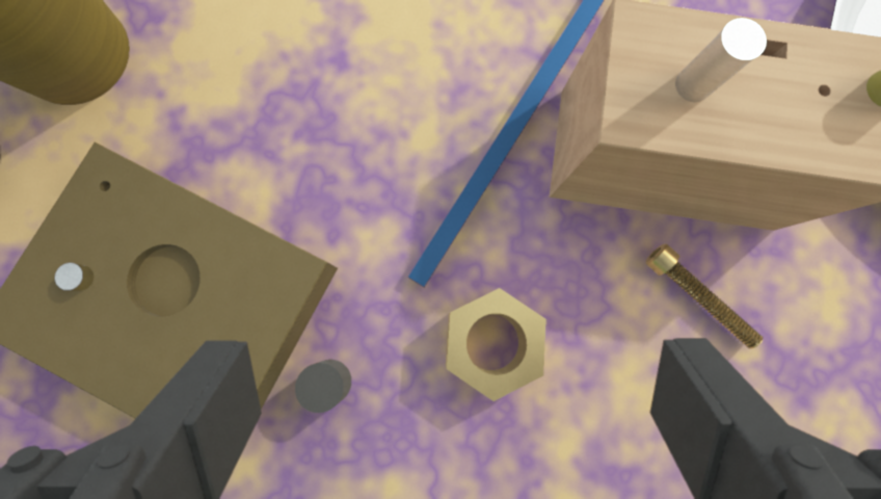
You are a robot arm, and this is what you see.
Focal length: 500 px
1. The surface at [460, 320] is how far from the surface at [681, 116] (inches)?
4.2
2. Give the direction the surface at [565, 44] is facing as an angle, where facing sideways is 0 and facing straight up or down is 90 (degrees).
90
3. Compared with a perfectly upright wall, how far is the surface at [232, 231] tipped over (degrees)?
90
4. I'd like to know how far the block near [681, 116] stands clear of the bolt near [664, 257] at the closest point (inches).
0.6
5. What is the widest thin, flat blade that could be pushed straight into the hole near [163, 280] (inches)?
1.1
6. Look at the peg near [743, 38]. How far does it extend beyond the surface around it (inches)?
1.1
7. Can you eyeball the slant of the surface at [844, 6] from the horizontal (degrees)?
39
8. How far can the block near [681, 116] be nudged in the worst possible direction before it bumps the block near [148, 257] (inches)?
4.0
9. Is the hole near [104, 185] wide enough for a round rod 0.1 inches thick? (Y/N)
Y.
